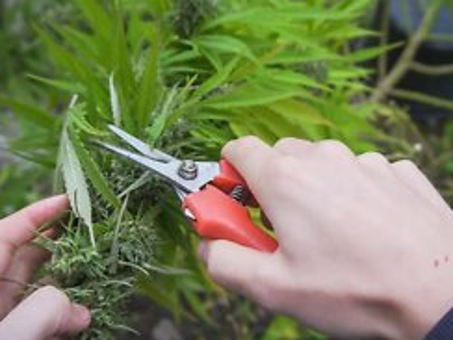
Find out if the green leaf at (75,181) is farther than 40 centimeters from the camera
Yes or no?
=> yes
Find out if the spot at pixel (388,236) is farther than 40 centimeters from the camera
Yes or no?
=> yes
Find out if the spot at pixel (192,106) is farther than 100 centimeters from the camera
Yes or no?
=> no
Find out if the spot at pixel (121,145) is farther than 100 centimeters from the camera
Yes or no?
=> no
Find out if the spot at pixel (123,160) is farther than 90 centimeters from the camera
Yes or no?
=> no
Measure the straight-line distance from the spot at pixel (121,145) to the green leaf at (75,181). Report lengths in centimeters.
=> Best guess: 5.0 centimeters.
